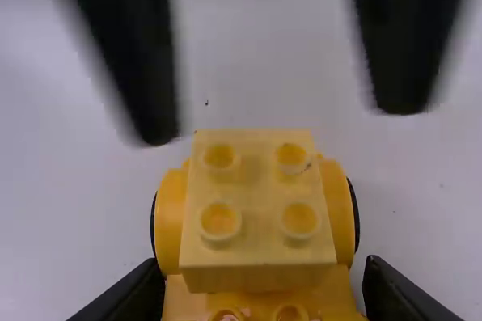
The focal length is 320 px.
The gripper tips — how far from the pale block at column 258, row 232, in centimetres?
2.9 centimetres

